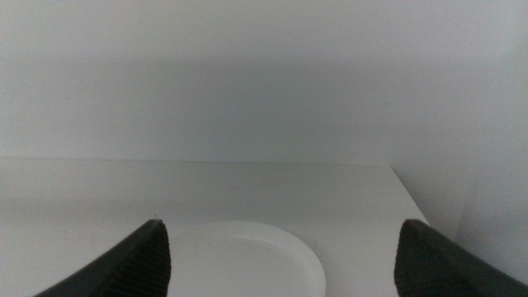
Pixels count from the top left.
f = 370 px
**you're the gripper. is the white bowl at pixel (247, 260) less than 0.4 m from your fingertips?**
yes

